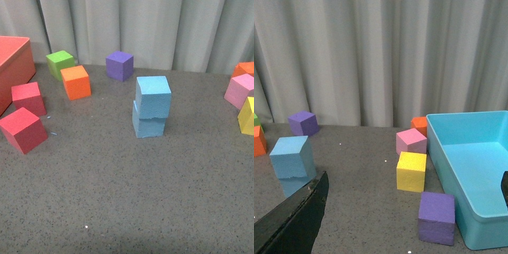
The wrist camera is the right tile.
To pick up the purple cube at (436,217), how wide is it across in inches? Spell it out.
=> Two inches
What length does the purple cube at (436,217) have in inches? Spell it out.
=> Three inches
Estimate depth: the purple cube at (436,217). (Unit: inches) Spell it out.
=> Thirteen inches
